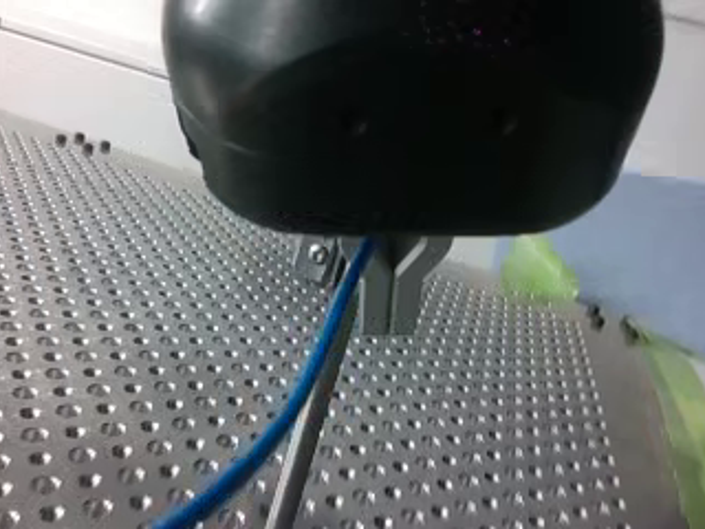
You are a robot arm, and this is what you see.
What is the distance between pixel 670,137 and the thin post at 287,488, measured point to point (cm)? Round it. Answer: Roughly 108 cm
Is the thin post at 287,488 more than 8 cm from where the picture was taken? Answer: Yes
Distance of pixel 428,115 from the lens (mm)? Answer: Roughly 83 mm
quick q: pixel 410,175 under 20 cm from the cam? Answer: Yes
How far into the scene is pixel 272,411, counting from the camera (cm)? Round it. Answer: Roughly 30 cm
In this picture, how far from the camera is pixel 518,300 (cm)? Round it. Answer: Roughly 58 cm
